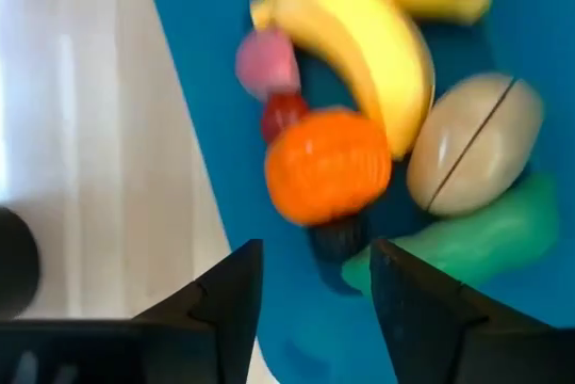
Operator: Would the hand remain short of the banana seen at x=375, y=48 following a 2.2 centimetres forward move along its axis?
Robot: yes
Operator: Lateral shift needed to align the end effector with the banana seen at x=375, y=48? (Unit: centimetres)
Robot: 2.2 centimetres to the right
Operator: How far is the banana seen at x=375, y=48 from the tool's pointing line, up or down, in the wrist camera image? (Unit: centimetres)
Robot: 6.3 centimetres up
